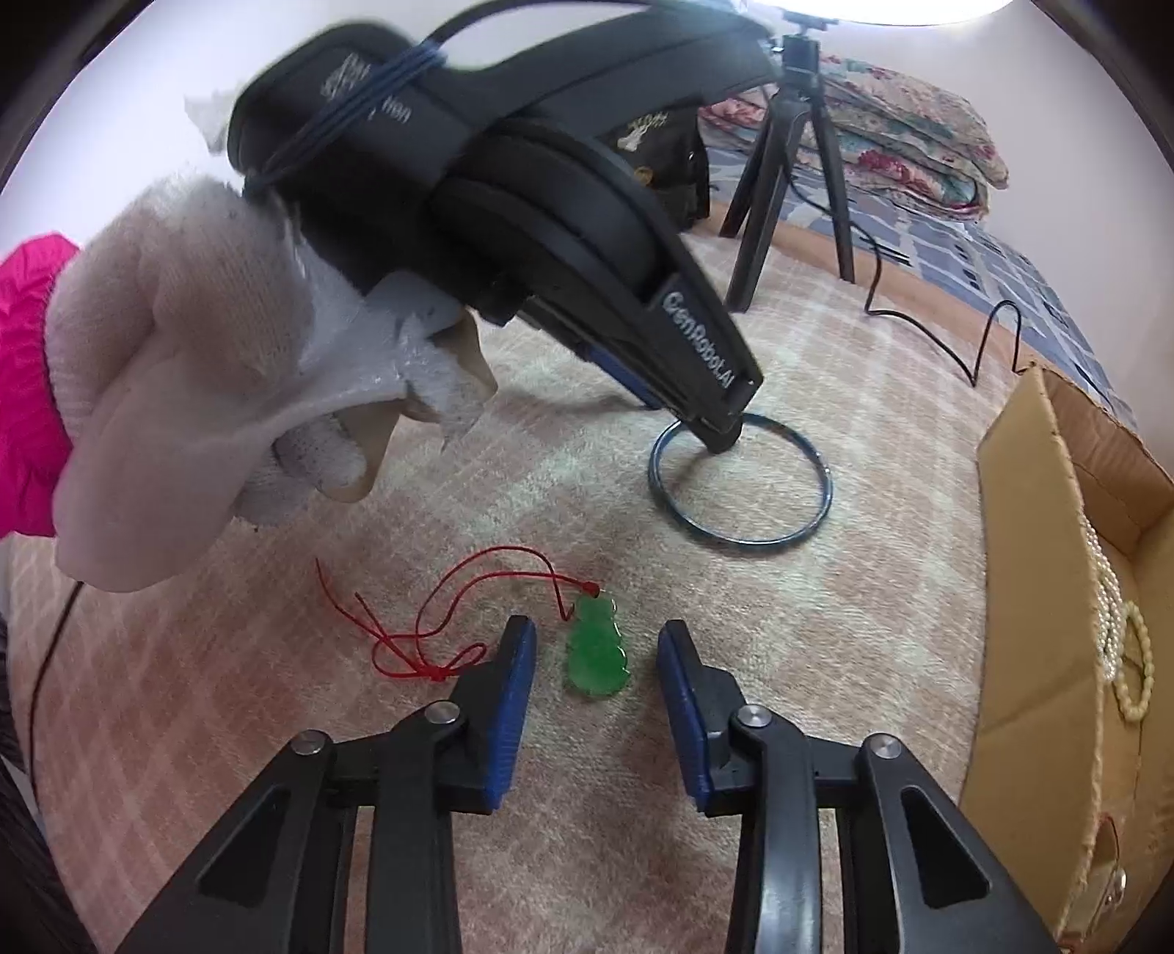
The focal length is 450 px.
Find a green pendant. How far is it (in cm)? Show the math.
Pixel: (596, 660)
Endpoints: (568, 650), (622, 640)
Span in pixels = sqrt((622 - 568)**2 + (650 - 640)**2) = 55 px
True span ~ 1.6 cm
Distance from the camera = focal length * true span / span in pixels = 450 * 1.6 / 55 = 13.1 cm
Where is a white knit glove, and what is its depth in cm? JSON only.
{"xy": [250, 323], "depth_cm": 5.5}
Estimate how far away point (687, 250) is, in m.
0.068
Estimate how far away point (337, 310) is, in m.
0.070
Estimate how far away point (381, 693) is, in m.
0.117
